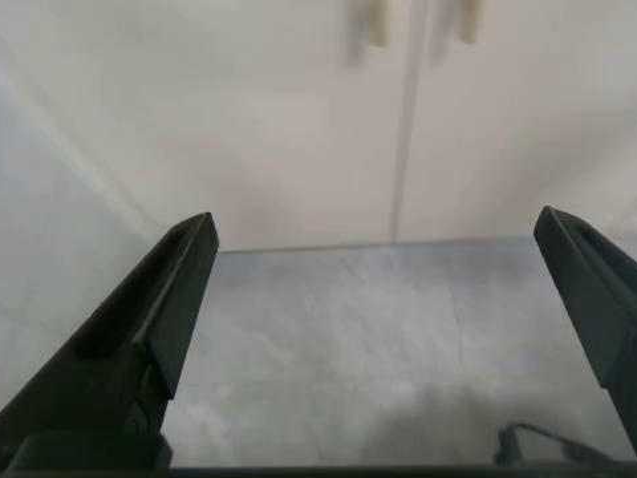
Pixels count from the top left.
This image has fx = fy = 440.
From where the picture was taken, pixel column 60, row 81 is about 473 millimeters away.
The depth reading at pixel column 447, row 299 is 852 millimeters.
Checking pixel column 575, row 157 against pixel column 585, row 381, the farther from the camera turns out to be pixel column 585, row 381.
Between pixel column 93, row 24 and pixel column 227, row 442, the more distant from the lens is pixel column 227, row 442.
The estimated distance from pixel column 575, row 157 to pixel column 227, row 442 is 734 millimeters.
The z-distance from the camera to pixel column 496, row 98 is 482 millimeters.
